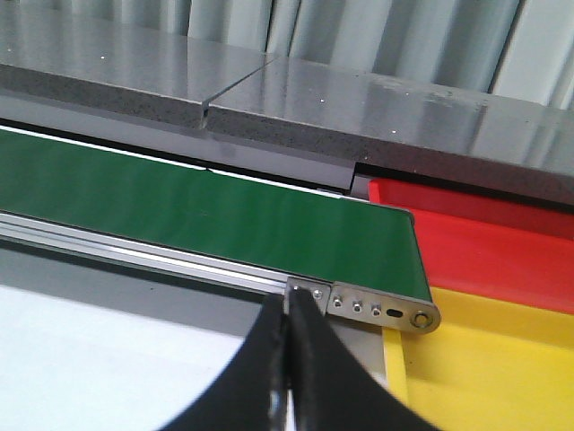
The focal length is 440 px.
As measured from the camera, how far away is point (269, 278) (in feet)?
1.089

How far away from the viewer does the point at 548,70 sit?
1.088 m

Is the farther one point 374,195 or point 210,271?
point 374,195

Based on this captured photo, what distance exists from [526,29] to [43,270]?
3.761 ft

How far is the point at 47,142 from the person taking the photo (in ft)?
1.555

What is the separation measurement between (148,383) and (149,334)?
0.155 ft

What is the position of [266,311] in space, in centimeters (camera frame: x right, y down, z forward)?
(-0.4, 2.4, 10.0)

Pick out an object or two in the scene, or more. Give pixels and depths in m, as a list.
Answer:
- yellow tray (484, 360): 0.374 m
- red tray (484, 243): 0.568 m

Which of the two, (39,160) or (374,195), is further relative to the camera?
(374,195)

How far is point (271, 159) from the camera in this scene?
0.650 metres

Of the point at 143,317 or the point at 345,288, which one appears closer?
the point at 345,288

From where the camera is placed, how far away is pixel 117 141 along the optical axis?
675mm

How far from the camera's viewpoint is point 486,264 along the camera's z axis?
52.2 cm

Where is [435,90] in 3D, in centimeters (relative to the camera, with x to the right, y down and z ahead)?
(35.4, -26.8, 103.9)

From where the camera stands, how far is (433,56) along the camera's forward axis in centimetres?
118.1

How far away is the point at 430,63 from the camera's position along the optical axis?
119.2cm

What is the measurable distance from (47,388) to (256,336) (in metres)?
0.271

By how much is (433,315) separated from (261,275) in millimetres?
129
